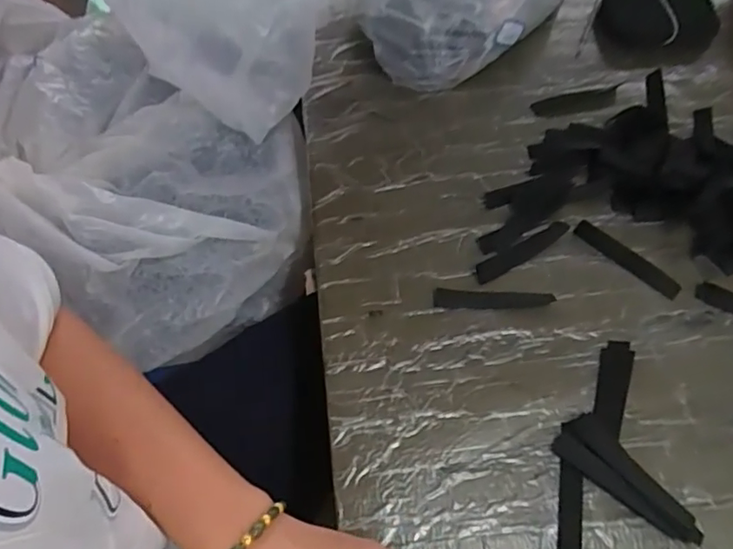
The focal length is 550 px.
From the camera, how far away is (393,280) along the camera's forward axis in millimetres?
442

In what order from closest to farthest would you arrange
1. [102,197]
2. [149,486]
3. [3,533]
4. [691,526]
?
[3,533] → [149,486] → [691,526] → [102,197]

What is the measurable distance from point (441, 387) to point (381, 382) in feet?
0.143

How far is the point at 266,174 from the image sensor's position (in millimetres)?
538

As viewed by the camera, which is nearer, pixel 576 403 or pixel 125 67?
pixel 576 403

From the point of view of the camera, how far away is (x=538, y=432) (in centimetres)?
38.3

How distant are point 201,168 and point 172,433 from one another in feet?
0.920

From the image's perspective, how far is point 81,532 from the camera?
0.214m

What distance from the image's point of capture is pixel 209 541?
30.6cm

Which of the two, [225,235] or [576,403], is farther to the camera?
[225,235]

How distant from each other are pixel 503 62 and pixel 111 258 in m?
0.415

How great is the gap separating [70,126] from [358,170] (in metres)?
0.265

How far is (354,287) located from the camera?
43.7cm

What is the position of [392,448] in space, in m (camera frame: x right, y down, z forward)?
(0.017, 0.119, 0.375)

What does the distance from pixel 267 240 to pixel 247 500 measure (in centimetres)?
24.5

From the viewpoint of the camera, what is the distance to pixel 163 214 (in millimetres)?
470

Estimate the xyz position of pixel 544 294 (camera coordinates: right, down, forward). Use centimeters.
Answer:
(14.0, 1.5, 43.5)

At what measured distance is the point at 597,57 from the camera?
22.32 inches

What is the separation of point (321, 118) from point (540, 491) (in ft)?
1.223

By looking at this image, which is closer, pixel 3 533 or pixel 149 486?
pixel 3 533

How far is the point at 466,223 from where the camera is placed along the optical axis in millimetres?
469

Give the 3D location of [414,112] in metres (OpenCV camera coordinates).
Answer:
(0.047, -0.158, 0.537)

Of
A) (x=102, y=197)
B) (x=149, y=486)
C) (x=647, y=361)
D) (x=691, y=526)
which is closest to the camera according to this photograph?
(x=149, y=486)
